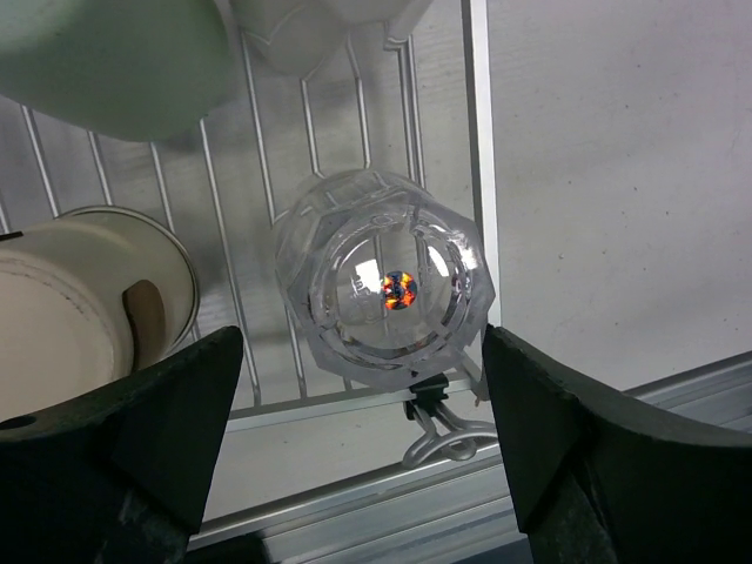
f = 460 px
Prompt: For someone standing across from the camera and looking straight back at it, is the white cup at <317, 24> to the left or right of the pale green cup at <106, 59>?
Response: left

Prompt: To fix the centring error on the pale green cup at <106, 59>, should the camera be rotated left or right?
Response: left

